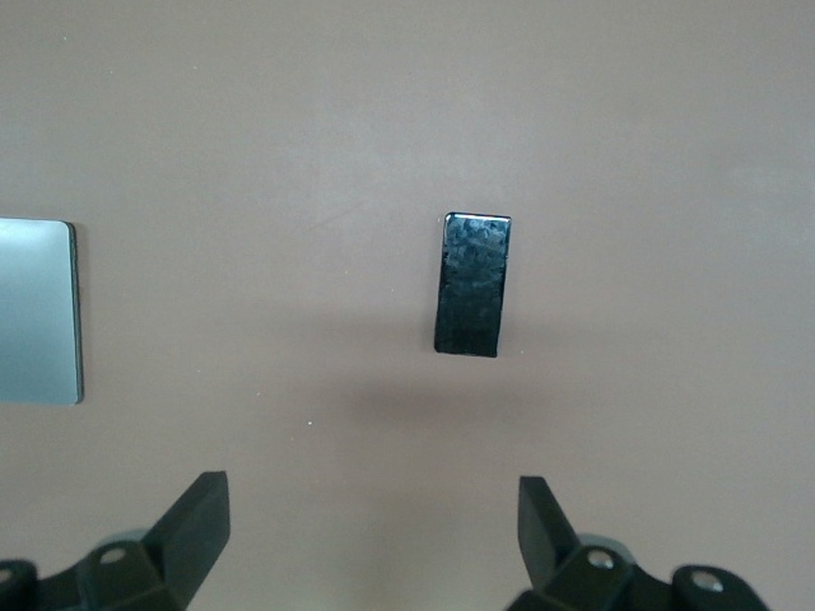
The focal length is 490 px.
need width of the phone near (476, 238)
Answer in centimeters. 7.1 cm
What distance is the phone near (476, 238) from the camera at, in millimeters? 540 mm
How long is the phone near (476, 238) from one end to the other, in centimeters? 15.7 cm
